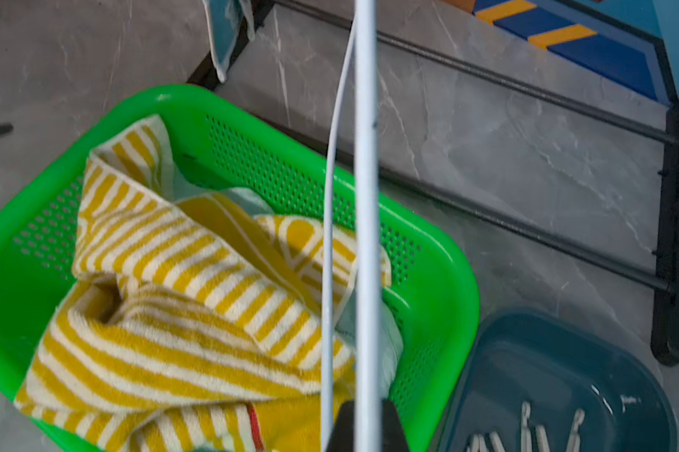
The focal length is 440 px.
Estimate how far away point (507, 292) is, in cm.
45.2
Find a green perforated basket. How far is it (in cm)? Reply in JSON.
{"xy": [12, 272], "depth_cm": 37.0}
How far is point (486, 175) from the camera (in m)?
0.519
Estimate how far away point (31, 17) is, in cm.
60.2
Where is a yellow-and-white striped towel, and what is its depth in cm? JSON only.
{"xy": [178, 351], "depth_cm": 29.3}
